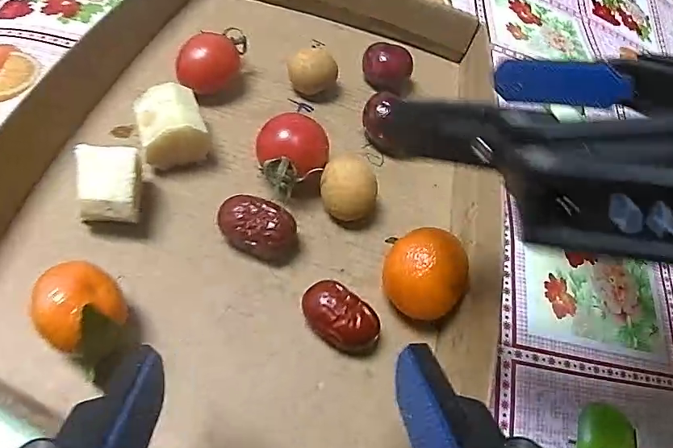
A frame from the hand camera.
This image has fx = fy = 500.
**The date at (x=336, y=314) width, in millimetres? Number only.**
20

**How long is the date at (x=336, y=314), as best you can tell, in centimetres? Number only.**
3.2

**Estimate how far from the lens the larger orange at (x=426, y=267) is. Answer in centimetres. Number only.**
17.7

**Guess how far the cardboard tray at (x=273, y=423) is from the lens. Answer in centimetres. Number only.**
16.7

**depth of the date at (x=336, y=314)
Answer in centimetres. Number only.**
17.6

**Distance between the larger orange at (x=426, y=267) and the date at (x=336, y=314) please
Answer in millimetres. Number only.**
37

